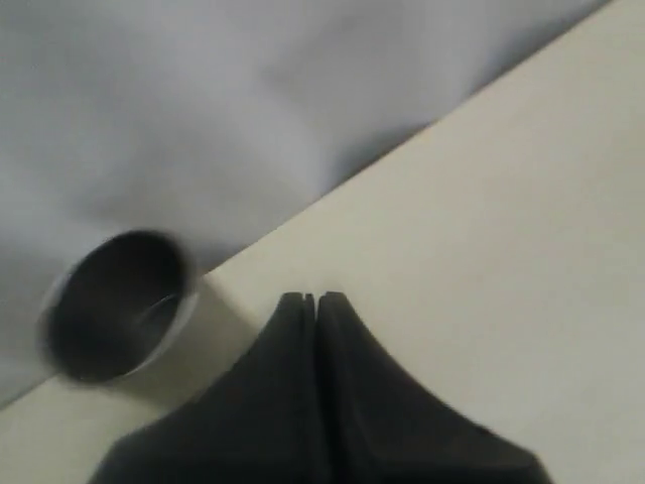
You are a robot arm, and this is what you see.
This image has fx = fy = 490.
**Question:** Out of the surface at x=178, y=218 and the surface at x=196, y=41, which one is the farther away?
(A) the surface at x=196, y=41
(B) the surface at x=178, y=218
**Answer:** (B) the surface at x=178, y=218

**Question:** Out of the surface at x=85, y=197 and the surface at x=146, y=361, which one is the farther away?
(A) the surface at x=85, y=197
(B) the surface at x=146, y=361
**Answer:** (A) the surface at x=85, y=197

**Question:** What's the depth to the surface at x=112, y=267?
(A) 0.284 metres
(B) 0.699 metres
(C) 0.445 metres
(D) 0.181 metres
**Answer:** (A) 0.284 metres

**Question:** depth of the surface at x=105, y=18
(A) 0.139 metres
(B) 0.067 metres
(C) 0.605 metres
(D) 0.290 metres
**Answer:** (D) 0.290 metres

**Question:** Give the 3D distance separating the surface at x=85, y=197 and the surface at x=633, y=348.
(A) 0.359 metres
(B) 0.189 metres
**Answer:** (A) 0.359 metres

**Question:** How far does the surface at x=633, y=348 lie from the point of view of this shot?
(A) 0.178 metres
(B) 0.443 metres
(C) 0.281 metres
**Answer:** (C) 0.281 metres

**Question:** What's the straight distance from the surface at x=105, y=18 over to the surface at x=146, y=361?
(A) 0.045 metres
(B) 0.416 metres
(C) 0.094 metres
(D) 0.198 metres
**Answer:** (D) 0.198 metres

